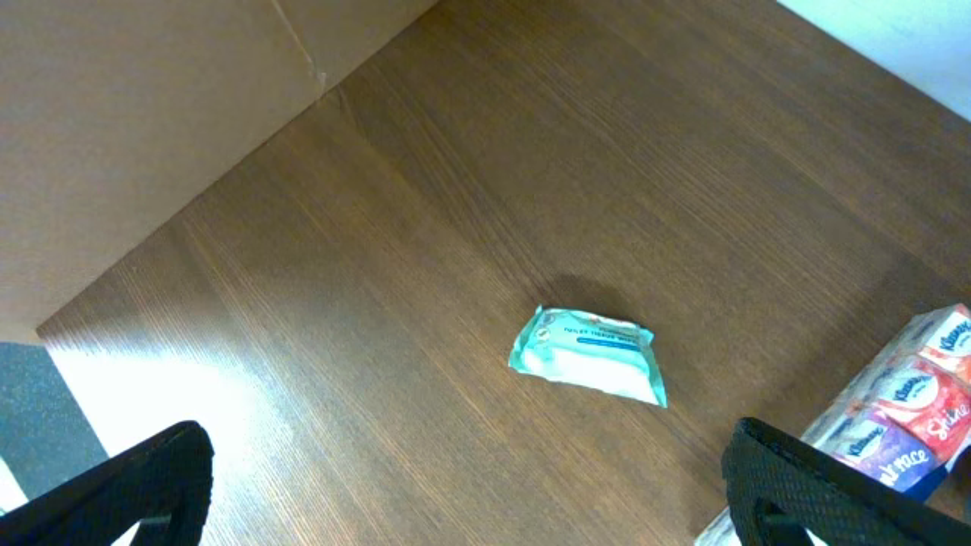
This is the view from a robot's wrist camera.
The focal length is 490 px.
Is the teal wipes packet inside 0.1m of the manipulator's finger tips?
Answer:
no
